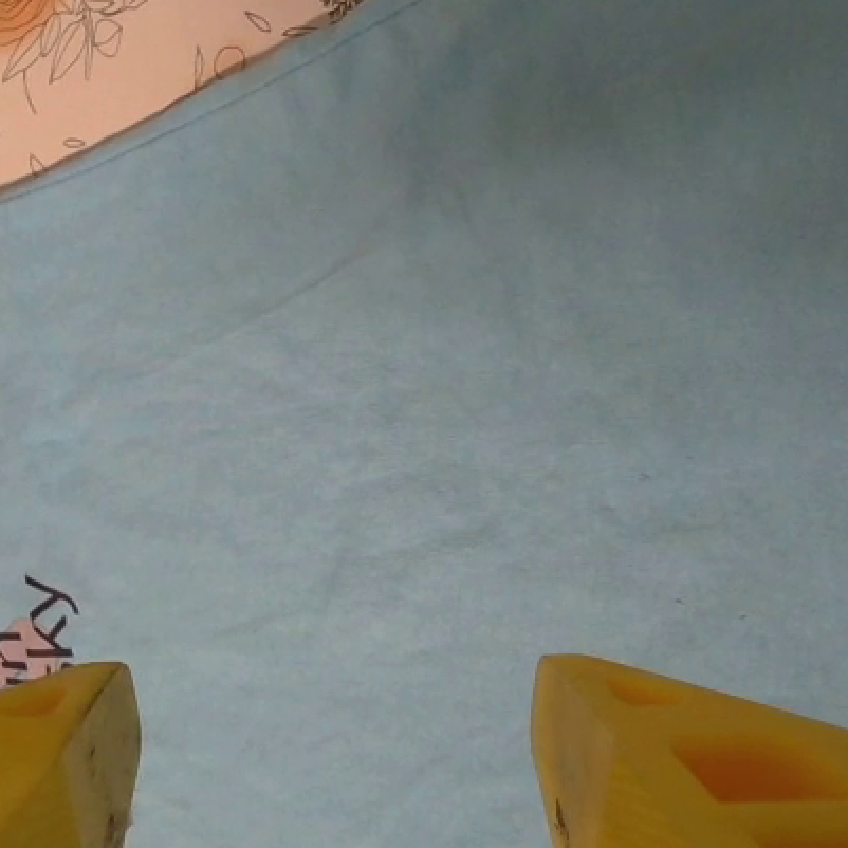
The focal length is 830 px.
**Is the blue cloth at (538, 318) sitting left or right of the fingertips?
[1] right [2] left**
1

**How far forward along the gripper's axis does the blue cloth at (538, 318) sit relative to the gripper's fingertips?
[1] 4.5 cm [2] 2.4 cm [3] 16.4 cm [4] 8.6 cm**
4

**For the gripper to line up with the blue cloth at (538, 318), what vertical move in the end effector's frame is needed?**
1.3 cm up

